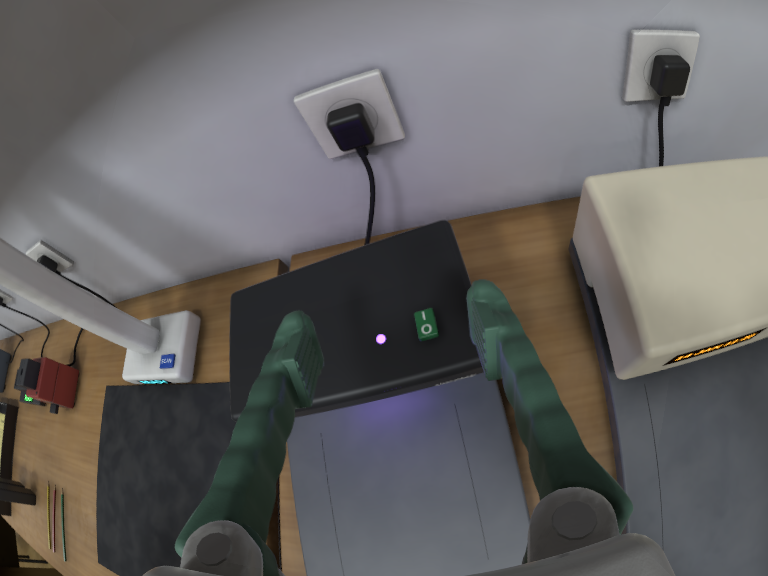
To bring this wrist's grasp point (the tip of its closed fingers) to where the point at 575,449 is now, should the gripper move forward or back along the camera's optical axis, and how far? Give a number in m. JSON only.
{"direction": "back", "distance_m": 0.101}

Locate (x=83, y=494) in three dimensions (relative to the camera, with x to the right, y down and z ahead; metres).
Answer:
(-0.596, 0.410, 0.477)

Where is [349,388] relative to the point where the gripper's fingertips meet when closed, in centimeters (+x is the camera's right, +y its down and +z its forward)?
(-3.2, 6.3, 11.9)

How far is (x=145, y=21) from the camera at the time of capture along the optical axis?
0.206m

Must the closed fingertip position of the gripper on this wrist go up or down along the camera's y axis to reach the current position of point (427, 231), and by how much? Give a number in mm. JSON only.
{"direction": "up", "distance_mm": 72}

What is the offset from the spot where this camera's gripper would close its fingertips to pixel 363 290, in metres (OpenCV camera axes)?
(-0.022, -0.017, 0.156)

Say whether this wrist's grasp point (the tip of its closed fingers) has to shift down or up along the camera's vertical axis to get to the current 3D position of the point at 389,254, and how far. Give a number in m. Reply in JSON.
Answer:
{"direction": "up", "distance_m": 0.050}

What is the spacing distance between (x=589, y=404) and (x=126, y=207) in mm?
617

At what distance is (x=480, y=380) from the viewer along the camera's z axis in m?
0.366

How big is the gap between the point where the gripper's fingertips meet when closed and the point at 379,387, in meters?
0.129

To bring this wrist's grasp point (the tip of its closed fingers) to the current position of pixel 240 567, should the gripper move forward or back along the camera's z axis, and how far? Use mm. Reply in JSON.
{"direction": "back", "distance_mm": 119}

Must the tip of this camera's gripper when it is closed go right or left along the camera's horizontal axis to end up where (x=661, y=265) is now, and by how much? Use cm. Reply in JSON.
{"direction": "right", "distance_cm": 21.7}

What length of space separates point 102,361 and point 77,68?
60.2cm

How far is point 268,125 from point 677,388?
48.8 centimetres

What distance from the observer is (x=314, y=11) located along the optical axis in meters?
0.230

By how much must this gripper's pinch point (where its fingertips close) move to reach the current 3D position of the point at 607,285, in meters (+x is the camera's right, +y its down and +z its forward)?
(0.194, -0.022, 0.110)

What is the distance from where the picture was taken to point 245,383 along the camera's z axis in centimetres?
32.8

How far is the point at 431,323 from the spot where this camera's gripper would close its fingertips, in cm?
12.1

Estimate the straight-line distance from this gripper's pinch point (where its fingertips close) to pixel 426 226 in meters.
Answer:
0.186

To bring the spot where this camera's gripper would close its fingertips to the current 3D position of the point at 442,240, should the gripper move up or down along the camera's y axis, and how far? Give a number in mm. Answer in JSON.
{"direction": "up", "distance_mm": 62}
